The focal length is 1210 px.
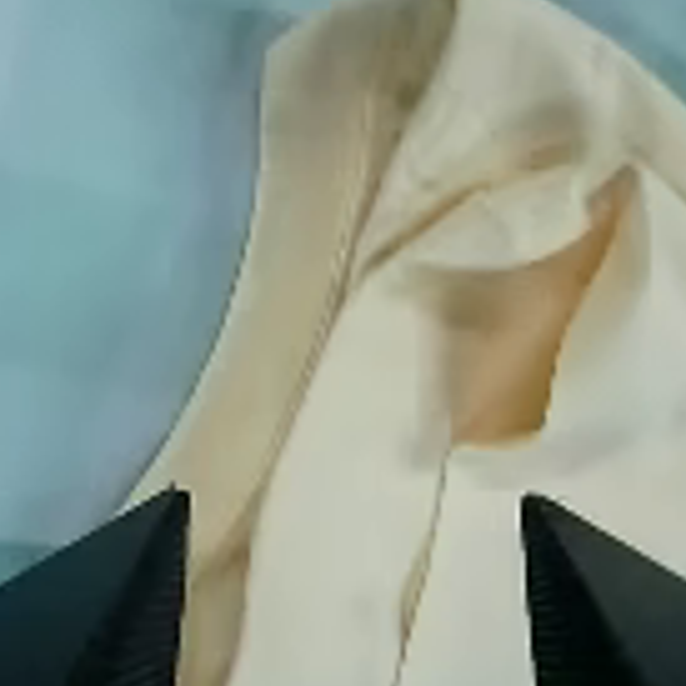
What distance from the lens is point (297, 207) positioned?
257 mm

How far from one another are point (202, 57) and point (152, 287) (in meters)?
0.05

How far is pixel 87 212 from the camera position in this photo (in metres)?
0.24

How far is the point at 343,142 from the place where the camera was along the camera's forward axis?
258mm

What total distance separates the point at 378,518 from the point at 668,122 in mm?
123

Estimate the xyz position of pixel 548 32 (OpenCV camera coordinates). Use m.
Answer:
(0.046, -0.070, 0.270)

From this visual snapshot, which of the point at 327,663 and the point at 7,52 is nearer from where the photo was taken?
the point at 7,52

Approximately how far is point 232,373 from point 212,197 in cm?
3.8

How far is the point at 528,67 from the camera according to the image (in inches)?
10.66

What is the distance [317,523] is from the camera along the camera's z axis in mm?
287

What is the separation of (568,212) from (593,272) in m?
0.02

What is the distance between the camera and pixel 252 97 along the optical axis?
0.810ft

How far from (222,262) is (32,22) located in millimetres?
62

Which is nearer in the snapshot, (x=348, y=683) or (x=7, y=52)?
(x=7, y=52)

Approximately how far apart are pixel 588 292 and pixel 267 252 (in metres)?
0.09

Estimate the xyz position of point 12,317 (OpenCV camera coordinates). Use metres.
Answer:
(-0.064, -0.005, 0.235)

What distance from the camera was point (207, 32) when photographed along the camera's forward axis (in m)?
0.24

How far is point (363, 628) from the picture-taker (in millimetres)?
314

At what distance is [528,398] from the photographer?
0.31 m

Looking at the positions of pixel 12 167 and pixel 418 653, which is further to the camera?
pixel 418 653

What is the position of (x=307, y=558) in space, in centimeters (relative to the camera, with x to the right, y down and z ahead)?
(-0.8, 5.2, 28.8)
